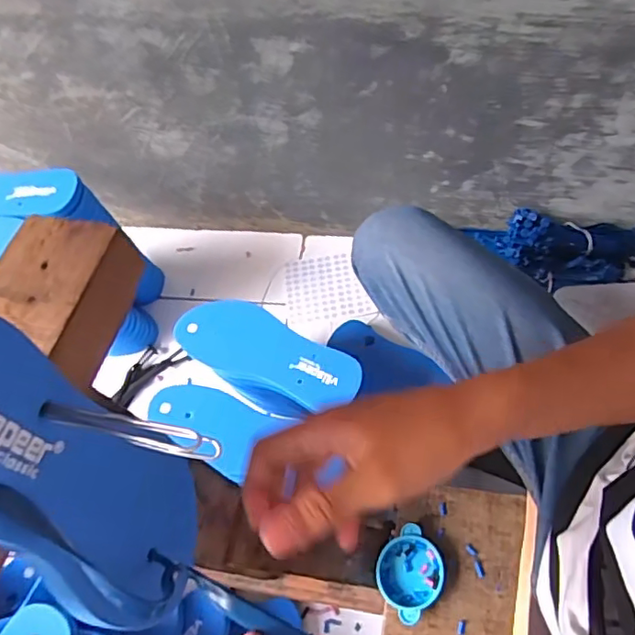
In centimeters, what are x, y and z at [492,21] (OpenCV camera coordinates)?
(18.4, -31.3, 54.1)

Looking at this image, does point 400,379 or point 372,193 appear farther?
point 372,193

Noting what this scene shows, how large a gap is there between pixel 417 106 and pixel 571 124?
194 mm

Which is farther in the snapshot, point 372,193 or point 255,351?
point 372,193

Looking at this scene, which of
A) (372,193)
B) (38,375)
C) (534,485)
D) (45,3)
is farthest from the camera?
(372,193)

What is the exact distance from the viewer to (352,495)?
282mm

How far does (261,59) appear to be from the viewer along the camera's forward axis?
2.149 feet

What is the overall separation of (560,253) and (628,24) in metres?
0.32

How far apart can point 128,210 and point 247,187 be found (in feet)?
0.83

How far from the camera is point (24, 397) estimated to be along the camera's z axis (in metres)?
0.25

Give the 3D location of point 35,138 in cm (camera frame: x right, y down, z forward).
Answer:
(-41.3, -27.0, 86.8)

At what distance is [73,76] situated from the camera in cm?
74.0

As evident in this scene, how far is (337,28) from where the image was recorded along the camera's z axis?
1.932 feet

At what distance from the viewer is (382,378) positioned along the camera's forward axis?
2.523ft

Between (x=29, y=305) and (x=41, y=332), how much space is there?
0.75 inches

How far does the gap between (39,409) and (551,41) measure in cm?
57.1

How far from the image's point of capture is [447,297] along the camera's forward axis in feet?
1.77

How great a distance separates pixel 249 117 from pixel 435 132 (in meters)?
0.25

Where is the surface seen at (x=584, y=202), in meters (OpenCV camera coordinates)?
(0.391, -0.168, 0.754)

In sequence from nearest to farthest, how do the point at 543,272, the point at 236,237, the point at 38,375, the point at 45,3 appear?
1. the point at 38,375
2. the point at 45,3
3. the point at 543,272
4. the point at 236,237

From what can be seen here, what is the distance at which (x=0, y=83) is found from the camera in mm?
774

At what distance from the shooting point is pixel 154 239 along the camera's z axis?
1.01 metres
